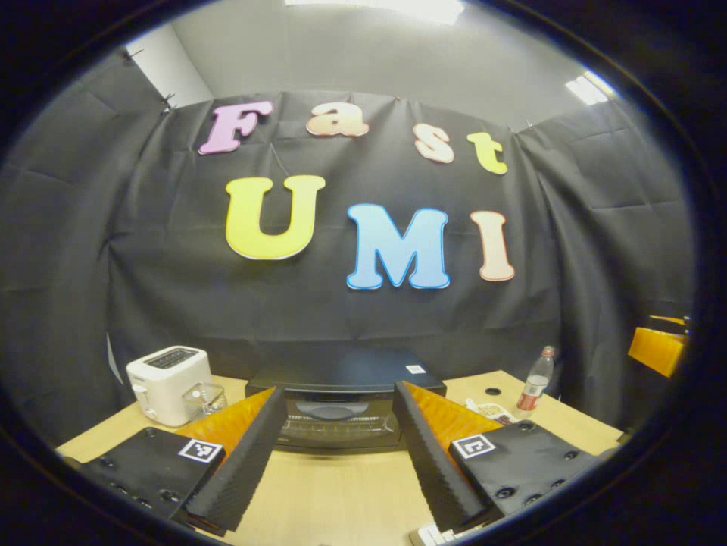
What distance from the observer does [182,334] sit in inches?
25.82

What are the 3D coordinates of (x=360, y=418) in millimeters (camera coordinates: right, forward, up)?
(3, 361, -295)

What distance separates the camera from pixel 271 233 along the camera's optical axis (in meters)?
0.767

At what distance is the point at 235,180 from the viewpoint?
0.749 meters

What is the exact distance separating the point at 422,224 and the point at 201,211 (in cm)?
81.4

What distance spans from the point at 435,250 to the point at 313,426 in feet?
2.403

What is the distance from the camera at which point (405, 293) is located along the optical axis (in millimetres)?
813

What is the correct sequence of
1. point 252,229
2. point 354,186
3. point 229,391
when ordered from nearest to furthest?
point 229,391 < point 252,229 < point 354,186

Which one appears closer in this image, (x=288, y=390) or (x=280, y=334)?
(x=288, y=390)

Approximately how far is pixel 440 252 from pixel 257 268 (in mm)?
641

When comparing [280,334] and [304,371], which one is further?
[280,334]

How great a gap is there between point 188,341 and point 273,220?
0.584 m

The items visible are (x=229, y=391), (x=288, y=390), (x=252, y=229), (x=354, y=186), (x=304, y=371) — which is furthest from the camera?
(x=354, y=186)

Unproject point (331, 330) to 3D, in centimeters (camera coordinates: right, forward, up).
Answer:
(-10.2, 76.4, -21.2)

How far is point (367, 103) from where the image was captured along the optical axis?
3.037 ft

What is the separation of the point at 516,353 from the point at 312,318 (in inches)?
33.26

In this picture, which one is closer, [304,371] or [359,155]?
[304,371]

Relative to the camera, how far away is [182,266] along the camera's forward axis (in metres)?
0.668

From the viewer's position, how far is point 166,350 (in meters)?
0.471

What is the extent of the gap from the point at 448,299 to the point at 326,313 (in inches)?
17.03

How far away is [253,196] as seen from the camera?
0.756 meters

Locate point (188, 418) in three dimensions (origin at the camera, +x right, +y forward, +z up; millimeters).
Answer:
(-417, 372, -414)

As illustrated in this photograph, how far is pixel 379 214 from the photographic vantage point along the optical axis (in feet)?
2.730
